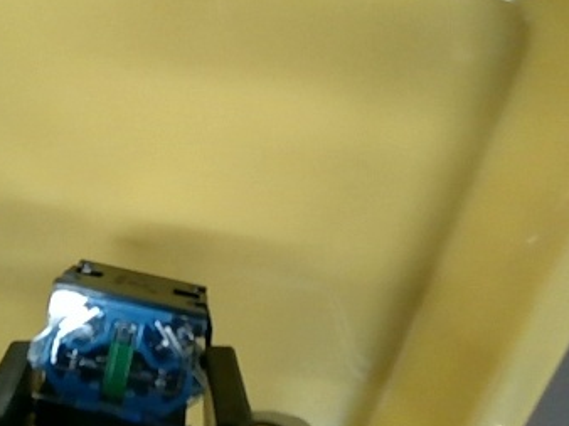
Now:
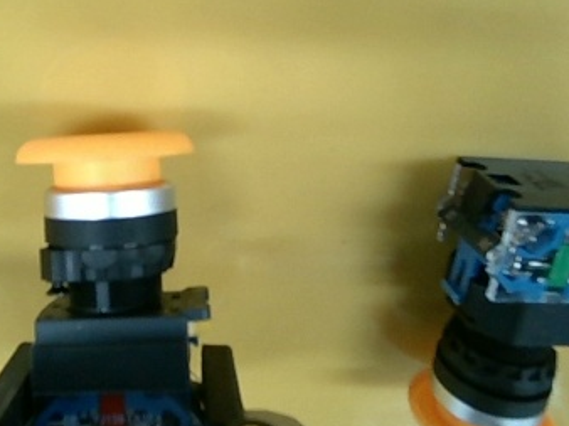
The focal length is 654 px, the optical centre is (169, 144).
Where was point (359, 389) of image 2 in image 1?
hidden
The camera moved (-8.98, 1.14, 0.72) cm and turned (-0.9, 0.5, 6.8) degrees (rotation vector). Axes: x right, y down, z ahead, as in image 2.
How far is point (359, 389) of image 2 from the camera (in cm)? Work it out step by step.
Same point in image 1: hidden, so can't triangulate
Depth by eye ≈ 20.6 cm
